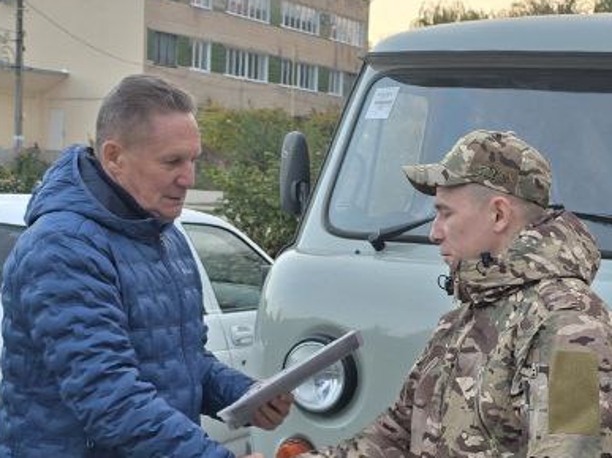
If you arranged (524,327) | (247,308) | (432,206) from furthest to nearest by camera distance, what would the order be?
(247,308), (432,206), (524,327)

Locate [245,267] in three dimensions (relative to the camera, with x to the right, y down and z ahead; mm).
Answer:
(-311, 206, 7097)

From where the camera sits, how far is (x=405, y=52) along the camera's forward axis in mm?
4602

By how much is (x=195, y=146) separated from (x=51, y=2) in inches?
2565

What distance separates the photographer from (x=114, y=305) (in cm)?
288

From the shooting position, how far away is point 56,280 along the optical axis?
284 cm

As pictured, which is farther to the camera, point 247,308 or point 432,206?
point 247,308

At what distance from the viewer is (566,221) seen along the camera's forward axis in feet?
9.19

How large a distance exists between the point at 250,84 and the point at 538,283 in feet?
237

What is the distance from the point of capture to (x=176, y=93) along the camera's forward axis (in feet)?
10.0

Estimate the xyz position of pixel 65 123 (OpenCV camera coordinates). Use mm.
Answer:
(-11557, -5049, 66361)

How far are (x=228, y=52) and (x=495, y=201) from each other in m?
69.8

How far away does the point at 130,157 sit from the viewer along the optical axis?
118 inches

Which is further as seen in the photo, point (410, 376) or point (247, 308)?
point (247, 308)

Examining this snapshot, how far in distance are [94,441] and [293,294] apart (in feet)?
4.58

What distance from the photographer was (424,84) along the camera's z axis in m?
4.60

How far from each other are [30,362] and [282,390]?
1.82 ft

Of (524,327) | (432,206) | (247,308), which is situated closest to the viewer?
(524,327)

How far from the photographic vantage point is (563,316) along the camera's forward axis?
2.56m

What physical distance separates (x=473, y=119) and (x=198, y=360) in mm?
1621

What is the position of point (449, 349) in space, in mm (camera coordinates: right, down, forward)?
(301, 252, 2770)

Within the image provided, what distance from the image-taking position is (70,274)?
2850mm
